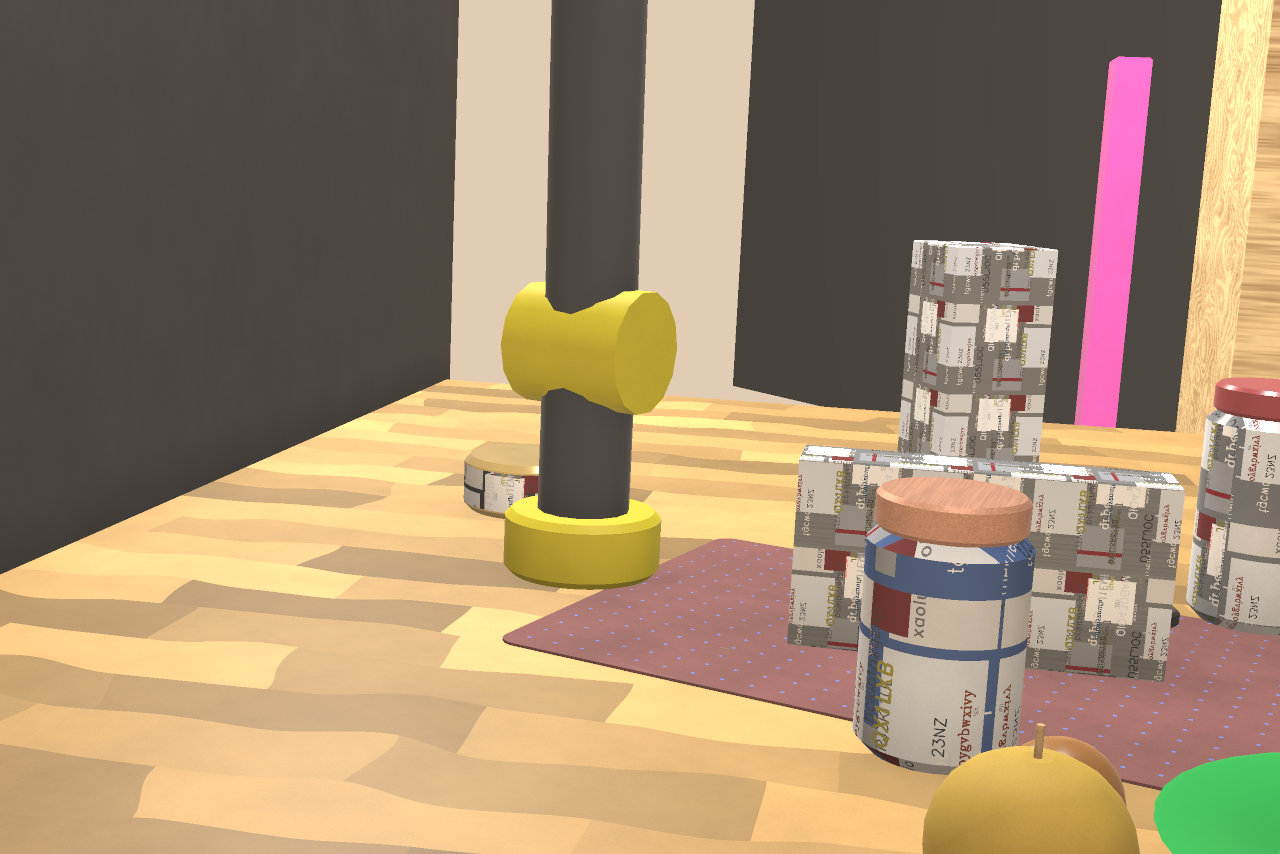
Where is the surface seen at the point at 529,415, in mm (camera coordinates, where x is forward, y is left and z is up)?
(1345, 98, 10)

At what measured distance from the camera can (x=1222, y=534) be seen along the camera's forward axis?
0.779 meters

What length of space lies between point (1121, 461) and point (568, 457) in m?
0.626

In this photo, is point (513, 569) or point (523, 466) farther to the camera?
point (523, 466)

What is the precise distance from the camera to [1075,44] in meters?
4.917

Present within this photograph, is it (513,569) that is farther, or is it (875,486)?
(513,569)

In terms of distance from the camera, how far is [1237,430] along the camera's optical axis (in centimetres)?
76.8

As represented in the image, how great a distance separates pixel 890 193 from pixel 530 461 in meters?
4.865

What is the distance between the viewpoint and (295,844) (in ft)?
1.633

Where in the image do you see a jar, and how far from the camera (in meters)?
(943, 622), 0.561 meters

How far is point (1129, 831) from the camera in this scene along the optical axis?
43.6 cm

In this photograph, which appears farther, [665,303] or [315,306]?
[315,306]

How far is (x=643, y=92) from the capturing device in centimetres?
78.9

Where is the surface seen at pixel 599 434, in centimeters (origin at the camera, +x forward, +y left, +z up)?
(80.4, 2.1, -0.4)

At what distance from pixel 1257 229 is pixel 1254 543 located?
3.372 feet

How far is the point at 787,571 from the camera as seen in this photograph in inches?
33.81

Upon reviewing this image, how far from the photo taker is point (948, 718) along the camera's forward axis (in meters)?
0.567

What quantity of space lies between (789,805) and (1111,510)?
23.5 centimetres
